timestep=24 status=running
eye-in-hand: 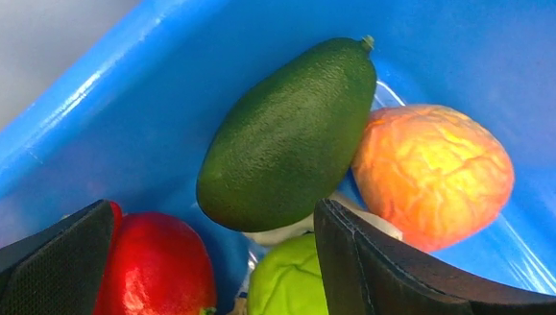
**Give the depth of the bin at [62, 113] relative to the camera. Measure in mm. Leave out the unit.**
125

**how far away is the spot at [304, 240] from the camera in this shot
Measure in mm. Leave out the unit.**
186

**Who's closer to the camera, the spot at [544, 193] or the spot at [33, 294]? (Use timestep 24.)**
spot at [33, 294]

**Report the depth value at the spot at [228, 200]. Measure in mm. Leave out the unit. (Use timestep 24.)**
172

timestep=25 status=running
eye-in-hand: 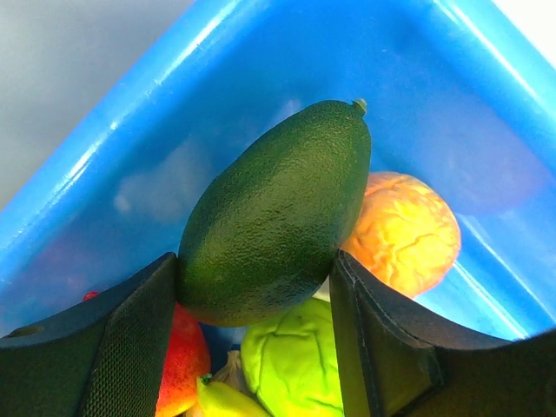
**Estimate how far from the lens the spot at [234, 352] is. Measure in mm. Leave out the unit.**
224

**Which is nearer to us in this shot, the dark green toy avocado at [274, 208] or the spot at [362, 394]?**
spot at [362, 394]

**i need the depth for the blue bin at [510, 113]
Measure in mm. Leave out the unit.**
104

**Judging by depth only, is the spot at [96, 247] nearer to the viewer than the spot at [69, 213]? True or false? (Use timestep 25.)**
False.

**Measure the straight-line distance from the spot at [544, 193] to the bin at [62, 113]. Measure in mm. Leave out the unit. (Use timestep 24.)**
187

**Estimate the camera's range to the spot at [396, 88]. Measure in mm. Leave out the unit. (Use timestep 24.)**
211

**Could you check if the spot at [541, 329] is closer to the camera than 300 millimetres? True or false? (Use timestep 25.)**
True.

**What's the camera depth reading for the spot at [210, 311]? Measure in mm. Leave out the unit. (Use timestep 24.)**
179

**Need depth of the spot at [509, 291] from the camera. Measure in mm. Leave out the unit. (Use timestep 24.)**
74

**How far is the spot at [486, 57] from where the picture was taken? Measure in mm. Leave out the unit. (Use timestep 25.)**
100

